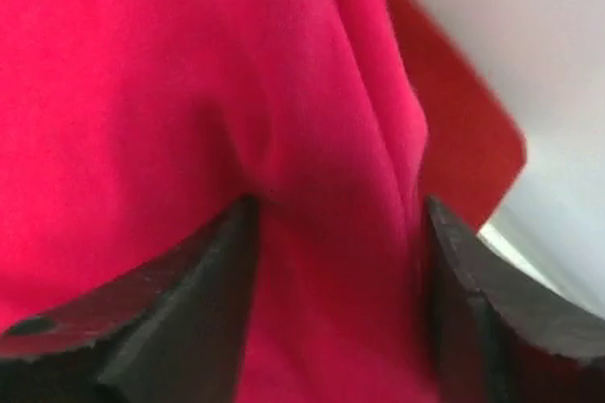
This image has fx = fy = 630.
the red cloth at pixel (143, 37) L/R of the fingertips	Left
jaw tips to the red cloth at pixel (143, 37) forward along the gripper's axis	0.03 m
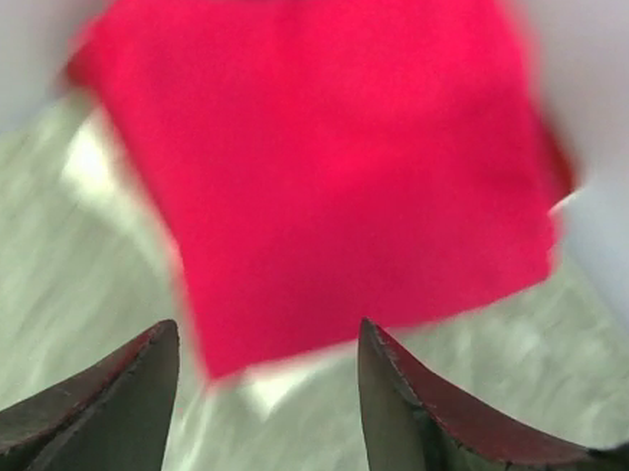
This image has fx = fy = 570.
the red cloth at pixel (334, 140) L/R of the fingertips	Right
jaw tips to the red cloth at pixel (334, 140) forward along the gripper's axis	0.17 m
